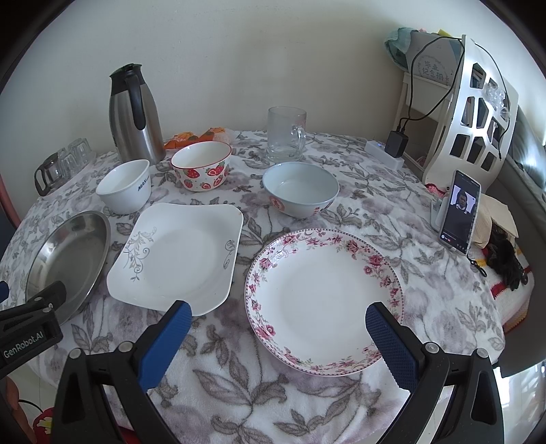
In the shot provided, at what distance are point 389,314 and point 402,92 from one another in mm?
753

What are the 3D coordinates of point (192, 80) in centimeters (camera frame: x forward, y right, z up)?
(45.3, -25.3, 48.1)

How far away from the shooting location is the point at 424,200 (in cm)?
39.2

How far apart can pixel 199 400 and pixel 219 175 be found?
332mm

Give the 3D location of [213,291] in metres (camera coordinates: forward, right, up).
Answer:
(0.218, -0.069, -0.055)

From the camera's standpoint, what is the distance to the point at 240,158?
1.420 feet

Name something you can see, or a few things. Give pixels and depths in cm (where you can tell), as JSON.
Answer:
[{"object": "white square bowl", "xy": [124, 186]}, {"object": "square white plate", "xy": [177, 252], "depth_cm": 26.5}, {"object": "pale blue bowl", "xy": [300, 189], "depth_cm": 33.4}, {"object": "steel pan", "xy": [68, 259]}, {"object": "strawberry bowl", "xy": [201, 165]}, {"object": "steel thermos jug", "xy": [135, 116], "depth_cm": 29.5}]

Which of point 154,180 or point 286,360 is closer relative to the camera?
point 286,360

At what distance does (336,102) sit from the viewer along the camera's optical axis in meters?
0.552

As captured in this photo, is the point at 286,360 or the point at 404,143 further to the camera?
the point at 404,143

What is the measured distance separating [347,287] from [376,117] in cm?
65.0

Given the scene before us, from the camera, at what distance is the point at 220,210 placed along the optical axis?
0.948 ft

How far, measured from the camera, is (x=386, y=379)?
0.552ft

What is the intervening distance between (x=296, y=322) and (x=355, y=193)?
0.265 m

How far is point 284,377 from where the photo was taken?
0.176 metres

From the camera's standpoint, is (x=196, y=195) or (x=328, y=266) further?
(x=196, y=195)

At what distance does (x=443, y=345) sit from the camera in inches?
7.34

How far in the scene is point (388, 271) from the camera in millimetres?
234
